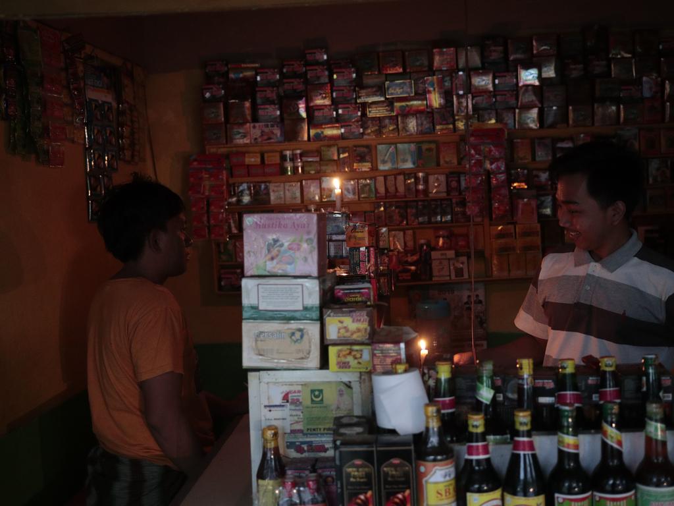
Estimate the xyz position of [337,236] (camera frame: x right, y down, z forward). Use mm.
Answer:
(1, -67, 2742)

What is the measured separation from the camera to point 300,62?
5.26 meters

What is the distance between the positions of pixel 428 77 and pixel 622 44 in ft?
4.89

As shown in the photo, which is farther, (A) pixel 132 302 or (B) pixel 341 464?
(A) pixel 132 302

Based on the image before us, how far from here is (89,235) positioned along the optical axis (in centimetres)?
425

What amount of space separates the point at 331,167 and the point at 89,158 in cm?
187

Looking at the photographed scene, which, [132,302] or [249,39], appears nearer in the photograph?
[132,302]

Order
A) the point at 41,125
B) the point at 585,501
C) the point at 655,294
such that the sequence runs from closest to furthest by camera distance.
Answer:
the point at 585,501 < the point at 655,294 < the point at 41,125

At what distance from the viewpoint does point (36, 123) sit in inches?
139

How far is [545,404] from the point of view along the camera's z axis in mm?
1524

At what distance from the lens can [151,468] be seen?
2395mm

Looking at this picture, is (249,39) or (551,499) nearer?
(551,499)

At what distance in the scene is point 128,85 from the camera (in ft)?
16.5

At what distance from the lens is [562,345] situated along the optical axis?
2.40m

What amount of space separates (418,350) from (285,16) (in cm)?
430

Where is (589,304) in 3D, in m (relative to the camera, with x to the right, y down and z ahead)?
(0.91, 0.19, 2.37)

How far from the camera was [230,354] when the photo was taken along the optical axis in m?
5.54

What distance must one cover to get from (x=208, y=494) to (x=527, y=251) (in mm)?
3868

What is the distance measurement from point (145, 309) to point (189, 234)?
3225 mm

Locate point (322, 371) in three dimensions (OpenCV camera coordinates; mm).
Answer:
(-38, 304, 1686)

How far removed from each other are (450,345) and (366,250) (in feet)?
8.56

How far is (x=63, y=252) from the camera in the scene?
153 inches

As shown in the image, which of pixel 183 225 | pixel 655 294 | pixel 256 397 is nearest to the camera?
pixel 256 397
